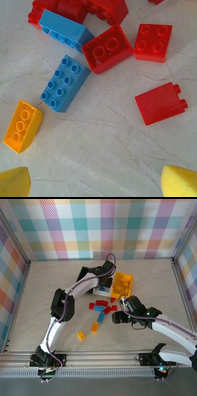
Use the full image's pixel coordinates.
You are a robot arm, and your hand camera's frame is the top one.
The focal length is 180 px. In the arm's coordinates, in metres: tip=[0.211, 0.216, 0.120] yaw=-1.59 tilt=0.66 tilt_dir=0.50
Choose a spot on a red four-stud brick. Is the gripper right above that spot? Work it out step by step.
Red four-stud brick: at (152, 42)
Spot straight below the gripper: (130, 149)
Error right in the image: about 0.028 m
Error up in the image: about 0.107 m
Image right, in the arm's axes = (cos(yaw), sin(yaw)) = (cos(-1.59), sin(-1.59)) = (-0.019, -1.000)
Image up, in the arm's axes = (-sin(yaw), cos(yaw)) = (1.000, -0.019)
Move = error right * image right + error up * image up = 0.028 * (-0.019, -1.000) + 0.107 * (1.000, -0.019) = (0.106, -0.030) m
New position = tip + move = (0.211, 0.216) + (0.106, -0.030) = (0.317, 0.186) m
Length of the move = sqrt(0.106^2 + (-0.030)^2) = 0.110 m
Lined up (within 0.02 m)? 0.110 >= 0.02, so no
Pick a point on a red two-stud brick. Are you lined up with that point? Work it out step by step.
Red two-stud brick: at (106, 48)
Spot straight below the gripper: (130, 149)
Error right in the image: about -0.019 m
Error up in the image: about 0.110 m
Image right, in the arm's axes = (cos(yaw), sin(yaw)) = (cos(-1.59), sin(-1.59)) = (-0.019, -1.000)
Image up, in the arm's axes = (-sin(yaw), cos(yaw)) = (1.000, -0.019)
Move = error right * image right + error up * image up = -0.019 * (-0.019, -1.000) + 0.110 * (1.000, -0.019) = (0.110, 0.017) m
New position = tip + move = (0.211, 0.216) + (0.110, 0.017) = (0.321, 0.233) m
Length of the move = sqrt(0.110^2 + 0.017^2) = 0.111 m
Lined up (within 0.02 m)? 0.111 >= 0.02, so no
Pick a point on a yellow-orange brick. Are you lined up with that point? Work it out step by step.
Yellow-orange brick: at (22, 126)
Spot straight below the gripper: (130, 149)
Error right in the image: about -0.139 m
Error up in the image: about 0.026 m
Image right, in the arm's axes = (cos(yaw), sin(yaw)) = (cos(-1.59), sin(-1.59)) = (-0.019, -1.000)
Image up, in the arm's axes = (-sin(yaw), cos(yaw)) = (1.000, -0.019)
Move = error right * image right + error up * image up = -0.139 * (-0.019, -1.000) + 0.026 * (1.000, -0.019) = (0.029, 0.139) m
New position = tip + move = (0.211, 0.216) + (0.029, 0.139) = (0.240, 0.355) m
Length of the move = sqrt(0.029^2 + 0.139^2) = 0.142 m
Lined up (within 0.02 m)? 0.142 >= 0.02, so no
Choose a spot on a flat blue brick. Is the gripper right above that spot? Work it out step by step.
Flat blue brick: at (65, 83)
Spot straight below the gripper: (130, 149)
Error right in the image: about -0.066 m
Error up in the image: about 0.074 m
Image right, in the arm's axes = (cos(yaw), sin(yaw)) = (cos(-1.59), sin(-1.59)) = (-0.019, -1.000)
Image up, in the arm's axes = (-sin(yaw), cos(yaw)) = (1.000, -0.019)
Move = error right * image right + error up * image up = -0.066 * (-0.019, -1.000) + 0.074 * (1.000, -0.019) = (0.075, 0.065) m
New position = tip + move = (0.211, 0.216) + (0.075, 0.065) = (0.286, 0.281) m
Length of the move = sqrt(0.075^2 + 0.065^2) = 0.099 m
Lined up (within 0.02 m)? 0.099 >= 0.02, so no
